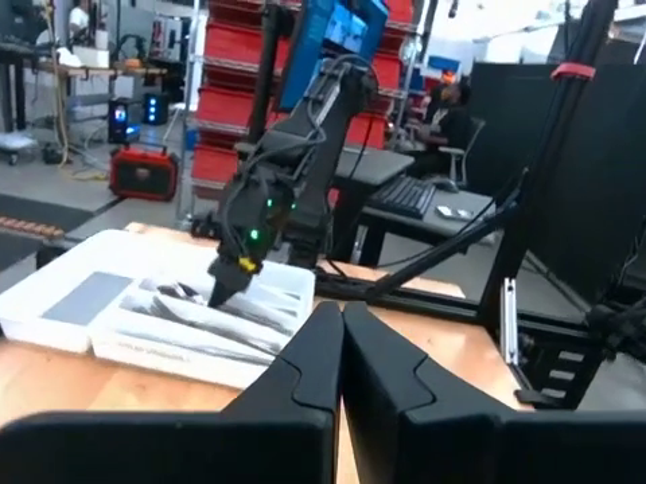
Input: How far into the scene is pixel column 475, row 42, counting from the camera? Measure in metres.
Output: ~4.92 m
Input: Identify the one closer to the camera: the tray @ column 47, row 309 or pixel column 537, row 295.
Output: The tray @ column 47, row 309
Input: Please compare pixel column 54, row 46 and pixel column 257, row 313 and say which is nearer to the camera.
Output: Pixel column 257, row 313
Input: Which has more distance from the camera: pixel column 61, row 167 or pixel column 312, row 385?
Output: Pixel column 61, row 167
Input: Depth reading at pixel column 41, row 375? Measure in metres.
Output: ~0.48 m
